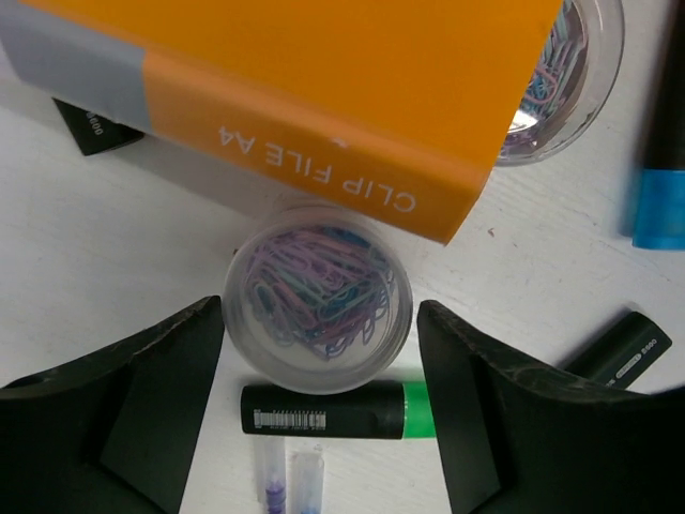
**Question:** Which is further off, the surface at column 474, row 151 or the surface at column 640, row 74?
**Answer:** the surface at column 640, row 74

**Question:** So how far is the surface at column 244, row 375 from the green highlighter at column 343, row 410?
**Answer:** 4.8 cm

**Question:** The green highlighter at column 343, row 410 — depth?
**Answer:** 18.4 cm

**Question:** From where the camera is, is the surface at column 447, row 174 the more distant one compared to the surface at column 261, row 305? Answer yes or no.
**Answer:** no

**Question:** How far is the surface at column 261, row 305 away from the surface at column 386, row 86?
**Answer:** 8.6 cm

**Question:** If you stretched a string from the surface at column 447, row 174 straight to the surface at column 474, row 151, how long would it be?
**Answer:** 0.7 cm

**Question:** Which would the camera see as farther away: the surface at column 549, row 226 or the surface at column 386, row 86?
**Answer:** the surface at column 549, row 226

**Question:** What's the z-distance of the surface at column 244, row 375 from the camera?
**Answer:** 19.3 cm

